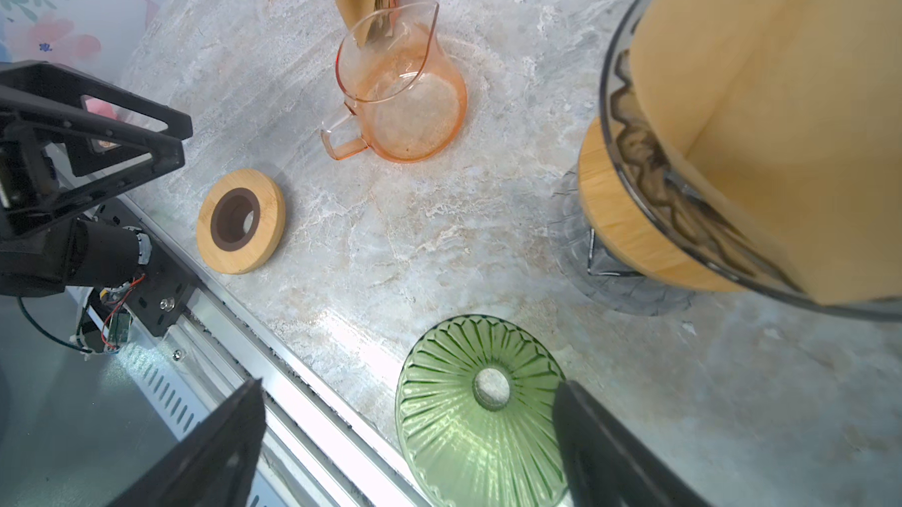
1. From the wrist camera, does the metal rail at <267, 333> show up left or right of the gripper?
Left, that's it.
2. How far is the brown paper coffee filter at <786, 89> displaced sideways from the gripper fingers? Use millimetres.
133 mm to the right, roughly.
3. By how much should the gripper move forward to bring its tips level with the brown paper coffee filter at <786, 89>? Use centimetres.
5.9 cm more.
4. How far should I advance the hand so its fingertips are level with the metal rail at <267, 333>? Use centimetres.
About 17.6 cm, forward only.
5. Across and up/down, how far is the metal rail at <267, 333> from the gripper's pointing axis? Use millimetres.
It's 133 mm to the left and 158 mm down in the gripper's frame.
